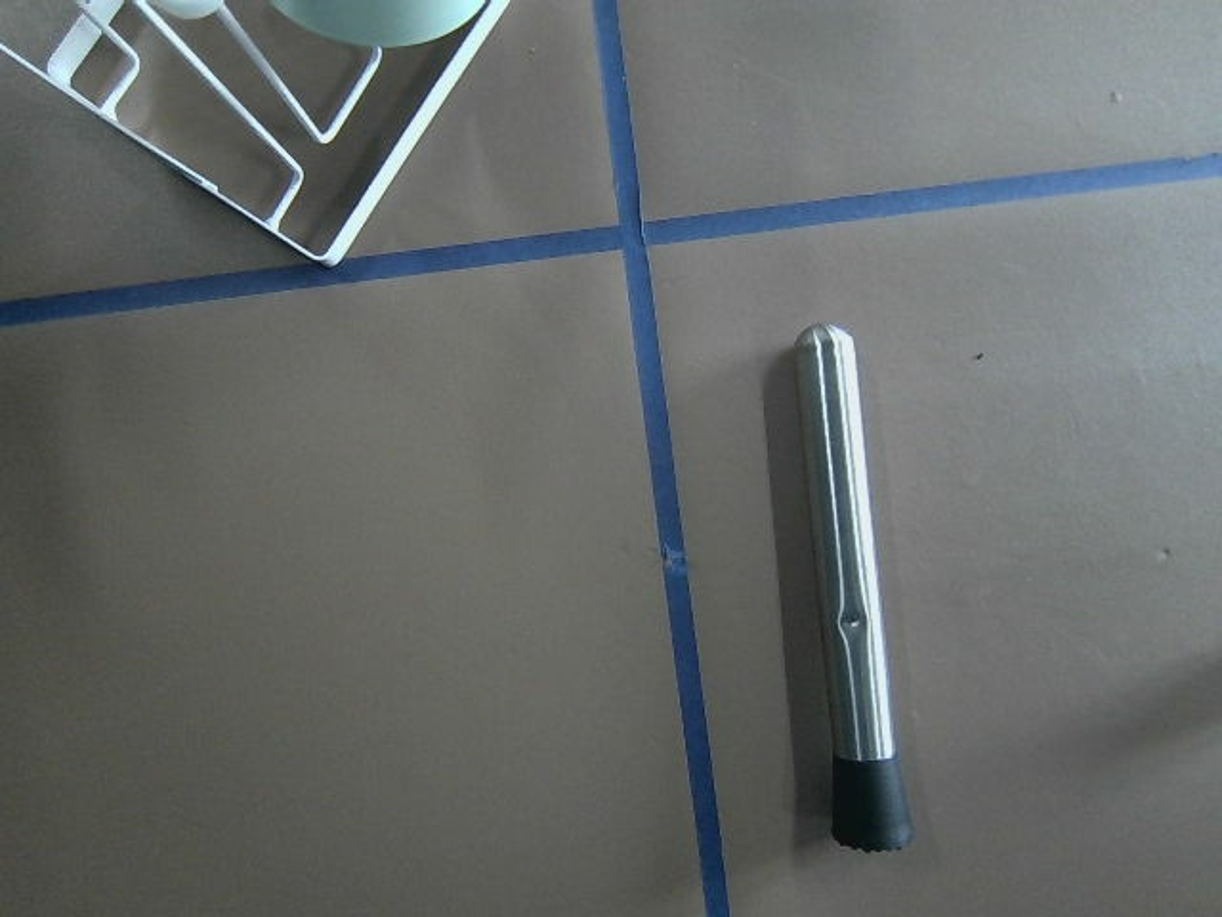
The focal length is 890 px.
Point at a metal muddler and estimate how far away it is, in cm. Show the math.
Pixel: (871, 820)
Edges: (833, 328), (874, 851)
Size in pixels = sqrt((874 - 833)**2 + (851 - 328)**2) = 525 px
Real size ~ 20.8 cm
Distance = focal length * real size / size in pixels = 890 * 20.8 / 525 = 35.3 cm
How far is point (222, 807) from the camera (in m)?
0.36
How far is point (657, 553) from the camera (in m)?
0.37
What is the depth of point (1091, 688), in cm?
37.3
